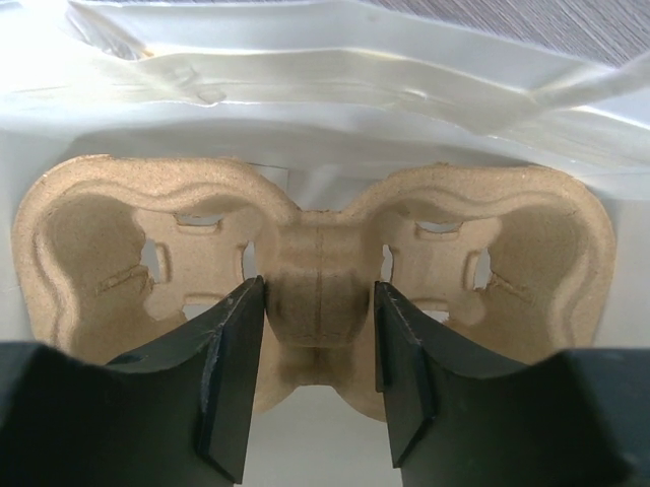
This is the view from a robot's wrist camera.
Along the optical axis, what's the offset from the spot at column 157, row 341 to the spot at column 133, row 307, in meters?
The depth gap between the spot at column 157, row 341 and the farther spot at column 133, row 307 is 0.081 metres.
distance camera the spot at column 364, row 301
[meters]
The camera is separated from the spot at column 364, row 301 by 0.143 metres.
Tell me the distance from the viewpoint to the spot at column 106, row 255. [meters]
The camera's distance to the spot at column 106, row 255 comes out to 0.155 metres.
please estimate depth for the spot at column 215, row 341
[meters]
The spot at column 215, row 341 sits 0.088 metres from the camera.
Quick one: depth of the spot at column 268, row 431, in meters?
The spot at column 268, row 431 has a depth from the camera of 0.364 metres.
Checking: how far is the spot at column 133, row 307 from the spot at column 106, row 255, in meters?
The estimated distance from the spot at column 106, row 255 to the spot at column 133, row 307 is 0.026 metres.
